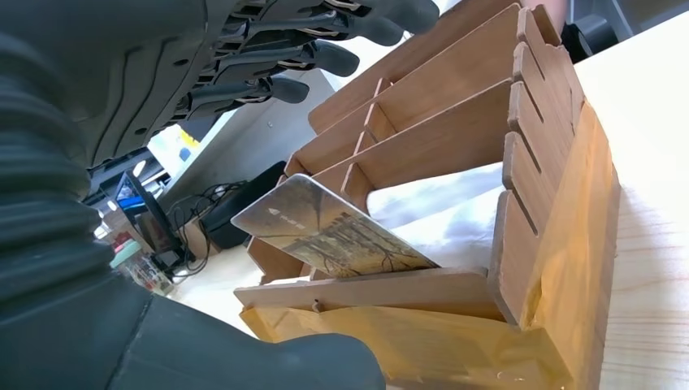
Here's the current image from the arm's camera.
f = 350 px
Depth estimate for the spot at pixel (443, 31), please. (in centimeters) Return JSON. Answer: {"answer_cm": 20.1}
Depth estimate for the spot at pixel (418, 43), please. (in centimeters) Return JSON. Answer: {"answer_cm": 21.4}
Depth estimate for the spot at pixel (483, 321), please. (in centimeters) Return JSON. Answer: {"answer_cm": 10.3}
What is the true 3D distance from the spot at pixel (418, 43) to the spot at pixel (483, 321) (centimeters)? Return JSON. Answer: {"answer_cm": 17.2}
